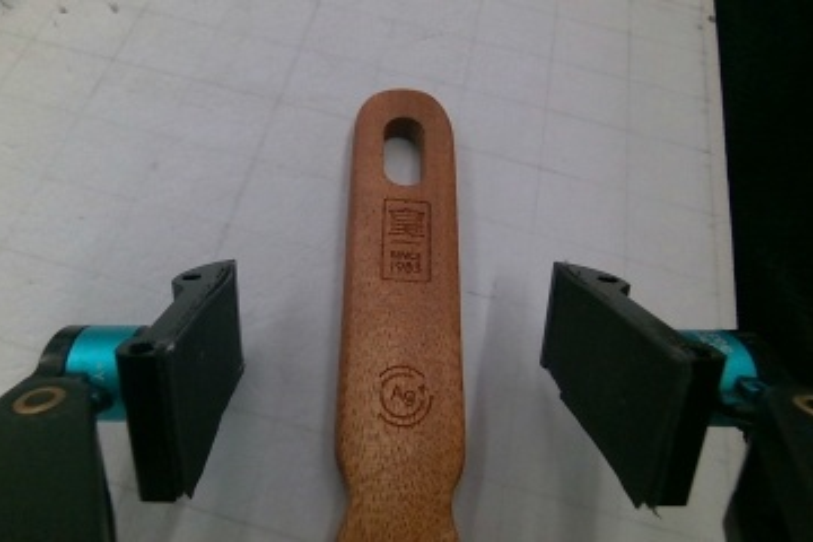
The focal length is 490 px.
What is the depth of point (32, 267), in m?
0.11
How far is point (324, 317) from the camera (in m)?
0.11
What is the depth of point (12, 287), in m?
0.11
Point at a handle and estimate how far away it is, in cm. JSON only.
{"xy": [400, 423], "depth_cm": 9.3}
